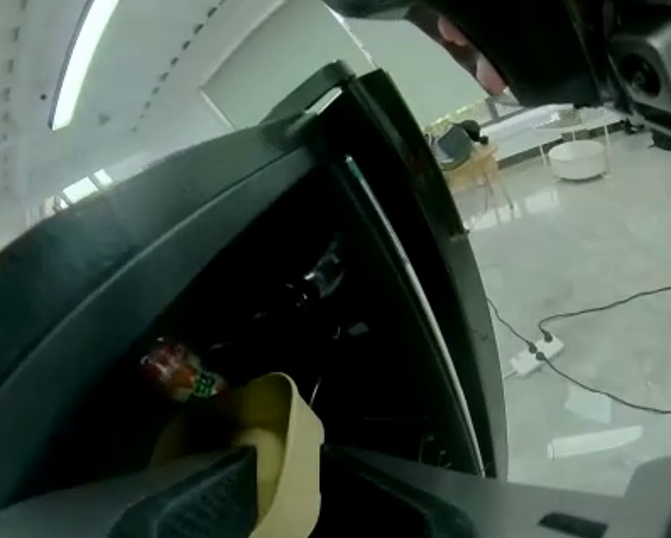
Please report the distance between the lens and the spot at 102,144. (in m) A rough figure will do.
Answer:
2.6
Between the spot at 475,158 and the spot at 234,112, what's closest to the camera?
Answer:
spot at 475,158
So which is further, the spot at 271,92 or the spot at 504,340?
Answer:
spot at 271,92
